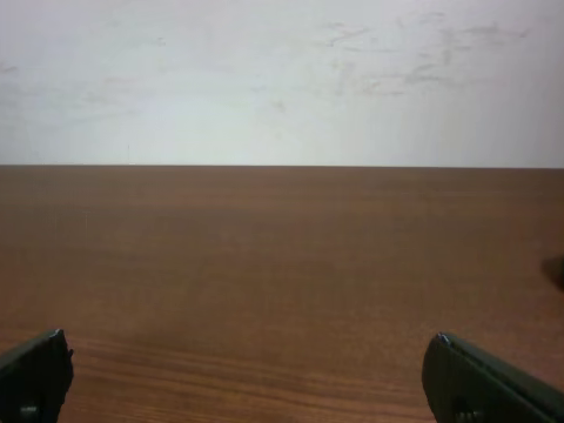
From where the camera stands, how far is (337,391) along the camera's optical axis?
10.73 inches

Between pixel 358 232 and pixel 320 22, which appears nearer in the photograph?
pixel 358 232

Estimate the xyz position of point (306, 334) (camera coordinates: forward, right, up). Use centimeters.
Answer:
(31.8, 1.9, -10.1)

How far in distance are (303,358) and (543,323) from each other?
0.199 metres

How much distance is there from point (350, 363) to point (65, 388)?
24.1 centimetres

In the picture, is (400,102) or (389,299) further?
(400,102)

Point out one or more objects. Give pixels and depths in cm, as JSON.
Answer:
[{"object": "wall", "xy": [250, 71], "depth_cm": 56.8}]

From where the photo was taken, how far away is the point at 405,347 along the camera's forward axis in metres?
0.307

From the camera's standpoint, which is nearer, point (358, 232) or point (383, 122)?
point (358, 232)

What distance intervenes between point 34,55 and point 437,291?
2.200 ft

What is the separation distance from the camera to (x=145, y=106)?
0.607 m

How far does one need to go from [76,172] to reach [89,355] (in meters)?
0.436

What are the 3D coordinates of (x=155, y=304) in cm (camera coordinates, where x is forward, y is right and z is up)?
(35.1, -11.9, -8.8)

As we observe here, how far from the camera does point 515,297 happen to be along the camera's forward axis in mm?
355

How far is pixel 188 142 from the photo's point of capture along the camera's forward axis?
0.633m

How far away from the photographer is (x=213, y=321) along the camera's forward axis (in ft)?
1.090

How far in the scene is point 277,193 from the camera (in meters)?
0.547

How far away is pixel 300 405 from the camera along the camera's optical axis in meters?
0.263
